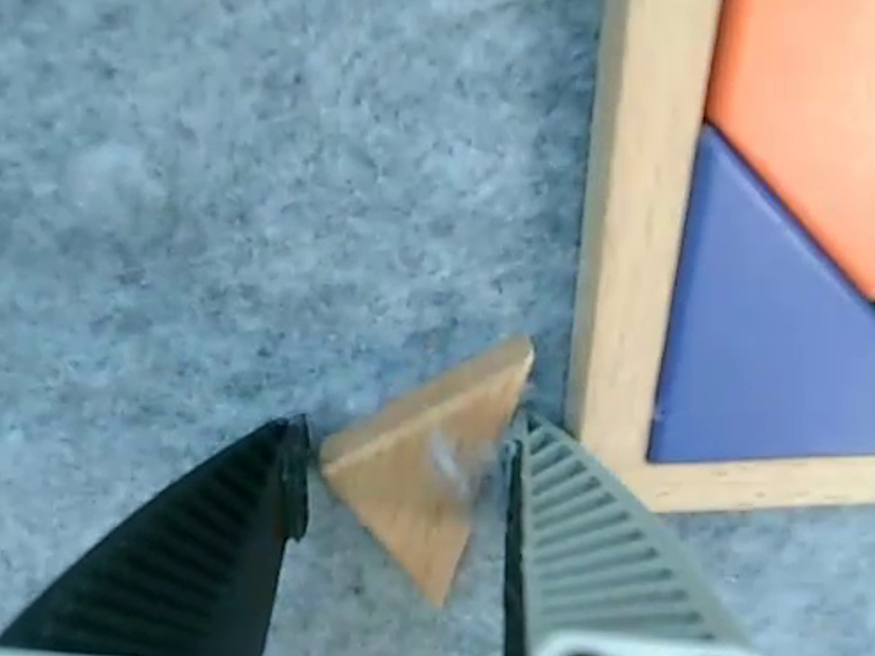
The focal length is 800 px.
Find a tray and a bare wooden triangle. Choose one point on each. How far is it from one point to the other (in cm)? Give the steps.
Tray: at (649, 142), depth ≈ 9.2 cm
Bare wooden triangle: at (419, 469), depth ≈ 11.9 cm
Offset across the image ≈ 5.0 cm
Depth offset = 11.9 - 9.2 = 2.7 cm
Distance = √(offset across the image² + depth offset²) = √(5.0² + 2.7²) = 5.7 cm
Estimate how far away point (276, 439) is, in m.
0.115
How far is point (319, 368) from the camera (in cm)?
11.5
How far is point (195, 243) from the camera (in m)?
0.105
